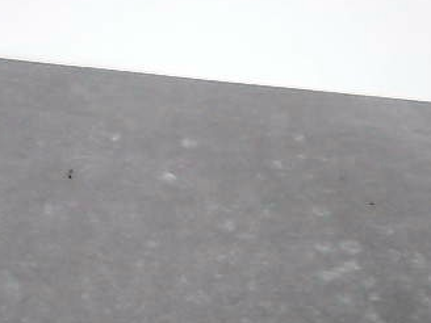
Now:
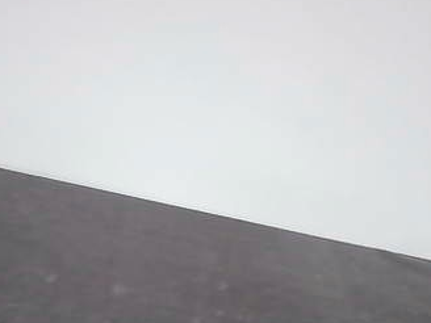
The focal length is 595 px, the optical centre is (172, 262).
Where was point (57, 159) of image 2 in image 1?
[104, 45]
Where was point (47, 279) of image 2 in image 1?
[112, 137]
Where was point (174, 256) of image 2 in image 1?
[241, 118]
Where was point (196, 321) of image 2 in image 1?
[277, 162]
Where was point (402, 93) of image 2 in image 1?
out of view
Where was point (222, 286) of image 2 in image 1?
[299, 137]
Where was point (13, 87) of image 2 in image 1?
out of view
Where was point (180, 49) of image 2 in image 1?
out of view
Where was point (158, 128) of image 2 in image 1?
out of view
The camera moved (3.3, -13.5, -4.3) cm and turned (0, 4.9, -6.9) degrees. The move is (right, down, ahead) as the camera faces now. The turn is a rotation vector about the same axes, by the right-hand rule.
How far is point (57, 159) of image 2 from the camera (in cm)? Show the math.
Same point in image 1: (104, 45)
Lens distortion: small
Corrected for the turn = (104, 45) rotated by (0, -4.9, 6.9) degrees = (79, 33)
Parallax in y = 33 - 159 = -126 px
Pixels from centre = 33 - 262 = -229 px
Depth = (focal length * move down - pixels from centre * move ahead) / parallax = (595 * (-13.5) - (-229) * (-4.3)) / (-126) = (-8032.5 - 984.7) / (-126) = -9017.2 / (-126) = 71.6 cm
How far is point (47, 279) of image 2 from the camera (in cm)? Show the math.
Same point in image 1: (112, 137)
Lens distortion: small
Corrected for the turn = (112, 137) rotated by (0, -4.9, 6.9) degrees = (76, 126)
Parallax in y = 126 - 279 = -153 px
Pixels from centre = 126 - 262 = -136 px
Depth = (focal length * move down - pixels from centre * move ahead) / parallax = (595 * (-13.5) - (-136) * (-4.3)) / (-153) = (-8032.5 - 584.8) / (-153) = -8617.3 / (-153) = 56.3 cm
